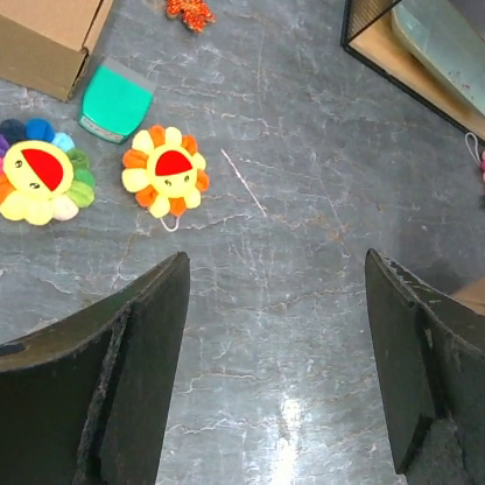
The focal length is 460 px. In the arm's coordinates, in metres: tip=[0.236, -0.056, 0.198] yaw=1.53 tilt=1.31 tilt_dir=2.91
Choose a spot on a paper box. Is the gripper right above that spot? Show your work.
Paper box: at (12, 1)
Where the gripper would land: (113, 324)
Offset right in the image ≈ -0.095 m
Offset up in the image ≈ 0.164 m
Image right, in the arm's axes = (cos(yaw), sin(yaw)) = (cos(1.53), sin(1.53)) = (0.041, 0.999)
Image up, in the arm's axes = (-sin(yaw), cos(yaw)) = (-0.999, 0.041)
Move = offset right × image right + offset up × image up = -0.095 × (0.041, 0.999) + 0.164 × (-0.999, 0.041) = (-0.168, -0.088) m
Target = tip + move = (0.236, -0.056) + (-0.168, -0.088) = (0.068, -0.144) m
Distance to move = √((-0.168)² + (-0.088)²) = 0.190 m
Lined up (within 0.02 m)? 0.190 ≥ 0.02, so no
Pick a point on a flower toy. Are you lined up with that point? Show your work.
Flower toy: at (30, 169)
Where the gripper would land: (113, 324)
Offset right in the image ≈ -0.066 m
Offset up in the image ≈ 0.085 m
Image right, in the arm's axes = (cos(yaw), sin(yaw)) = (cos(1.53), sin(1.53)) = (0.041, 0.999)
Image up, in the arm's axes = (-sin(yaw), cos(yaw)) = (-0.999, 0.041)
Move = offset right × image right + offset up × image up = -0.066 × (0.041, 0.999) + 0.085 × (-0.999, 0.041) = (-0.088, -0.062) m
Target = tip + move = (0.236, -0.056) + (-0.088, -0.062) = (0.148, -0.118) m
Distance to move = √((-0.088)² + (-0.062)²) = 0.108 m
Lined up (within 0.02 m)? 0.108 ≥ 0.02, so no
